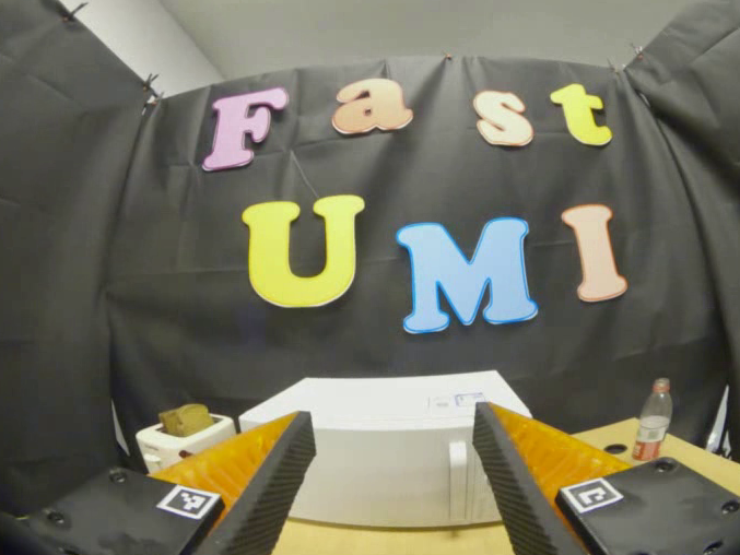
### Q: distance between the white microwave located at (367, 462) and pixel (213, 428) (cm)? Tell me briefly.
Approximately 39.4 centimetres.

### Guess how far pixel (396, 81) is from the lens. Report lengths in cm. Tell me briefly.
Depth: 101.9 centimetres.

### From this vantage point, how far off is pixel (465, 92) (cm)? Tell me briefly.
Estimated at 98.5 centimetres.

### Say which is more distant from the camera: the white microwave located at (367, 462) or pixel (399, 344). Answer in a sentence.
Pixel (399, 344) is further away.

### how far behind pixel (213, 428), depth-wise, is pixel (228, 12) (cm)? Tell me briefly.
105.4 centimetres farther.

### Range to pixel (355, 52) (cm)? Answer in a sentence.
It's 214.5 centimetres away.

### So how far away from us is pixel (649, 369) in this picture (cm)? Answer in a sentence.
That's 75.2 centimetres.

